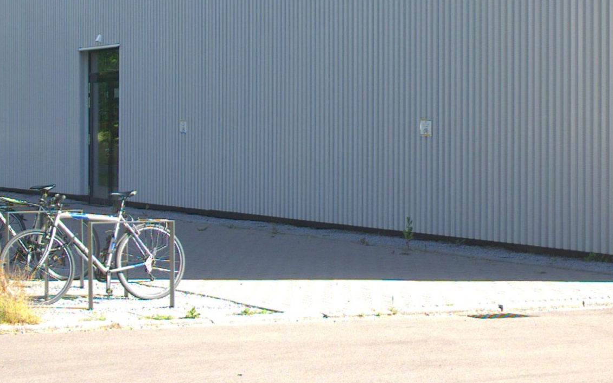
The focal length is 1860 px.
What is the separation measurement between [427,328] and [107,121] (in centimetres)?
2225

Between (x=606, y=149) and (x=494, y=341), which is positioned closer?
(x=494, y=341)

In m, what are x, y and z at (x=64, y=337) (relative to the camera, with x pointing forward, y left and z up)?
(13.95, 1.81, -1.08)

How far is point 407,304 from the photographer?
16.2 meters

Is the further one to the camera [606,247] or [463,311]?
[606,247]

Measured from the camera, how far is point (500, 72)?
2233cm

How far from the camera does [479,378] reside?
1117cm

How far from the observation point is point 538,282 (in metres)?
18.6

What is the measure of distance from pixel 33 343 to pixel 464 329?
11.1 feet

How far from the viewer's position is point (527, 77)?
21.8 metres

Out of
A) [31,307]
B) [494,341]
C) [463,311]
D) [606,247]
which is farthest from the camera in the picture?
[606,247]

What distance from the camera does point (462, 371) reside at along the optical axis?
38.1 feet

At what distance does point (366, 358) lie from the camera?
12.4 m

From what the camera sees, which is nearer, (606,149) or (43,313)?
(43,313)

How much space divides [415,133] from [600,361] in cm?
1224

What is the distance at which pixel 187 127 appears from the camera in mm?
31827

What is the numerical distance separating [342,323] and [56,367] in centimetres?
399

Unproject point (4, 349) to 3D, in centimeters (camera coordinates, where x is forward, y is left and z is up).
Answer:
(1297, 210, -109)

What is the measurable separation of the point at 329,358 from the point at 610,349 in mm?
2075

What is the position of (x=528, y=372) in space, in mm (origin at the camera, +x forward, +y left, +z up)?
(11524, -1374, -1113)

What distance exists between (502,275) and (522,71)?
3.39 metres

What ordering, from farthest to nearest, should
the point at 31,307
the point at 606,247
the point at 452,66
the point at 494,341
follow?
the point at 452,66
the point at 606,247
the point at 31,307
the point at 494,341

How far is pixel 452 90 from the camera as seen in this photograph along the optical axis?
76.8 ft
